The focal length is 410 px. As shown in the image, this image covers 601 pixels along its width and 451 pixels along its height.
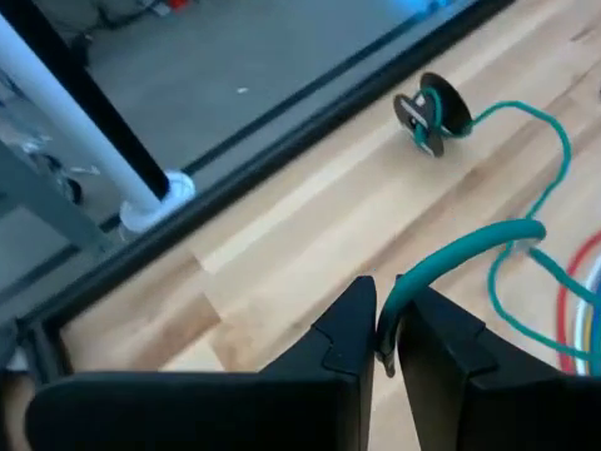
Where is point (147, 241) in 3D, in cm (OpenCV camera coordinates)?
(-13.9, 1.5, 38.5)

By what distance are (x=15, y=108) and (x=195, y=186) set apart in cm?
60.9

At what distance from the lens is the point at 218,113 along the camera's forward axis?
6.327 feet

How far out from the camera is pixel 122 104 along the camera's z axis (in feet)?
7.178

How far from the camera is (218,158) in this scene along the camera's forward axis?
1.732 m

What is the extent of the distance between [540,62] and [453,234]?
0.801 ft

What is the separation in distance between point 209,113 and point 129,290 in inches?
66.82

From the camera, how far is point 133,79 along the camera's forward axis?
232.8 centimetres

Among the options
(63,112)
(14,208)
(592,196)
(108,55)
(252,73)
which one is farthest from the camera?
(108,55)

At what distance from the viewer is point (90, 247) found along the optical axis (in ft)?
4.135

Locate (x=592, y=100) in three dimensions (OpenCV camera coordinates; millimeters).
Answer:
(280, -120, 362)

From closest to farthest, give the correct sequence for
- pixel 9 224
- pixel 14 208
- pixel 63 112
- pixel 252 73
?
pixel 14 208, pixel 63 112, pixel 9 224, pixel 252 73

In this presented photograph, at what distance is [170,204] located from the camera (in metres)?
1.567

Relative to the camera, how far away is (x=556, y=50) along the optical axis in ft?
1.362

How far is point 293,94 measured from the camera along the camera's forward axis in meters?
1.865

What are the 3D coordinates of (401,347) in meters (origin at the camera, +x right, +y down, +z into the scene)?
(0.024, 0.028, 0.092)

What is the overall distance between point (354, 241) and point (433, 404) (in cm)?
27.3

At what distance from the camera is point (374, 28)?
2043 millimetres

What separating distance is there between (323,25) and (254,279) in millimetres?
2143

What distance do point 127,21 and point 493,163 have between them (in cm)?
309.8

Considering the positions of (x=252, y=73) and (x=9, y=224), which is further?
(x=252, y=73)

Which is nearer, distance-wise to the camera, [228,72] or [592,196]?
[592,196]
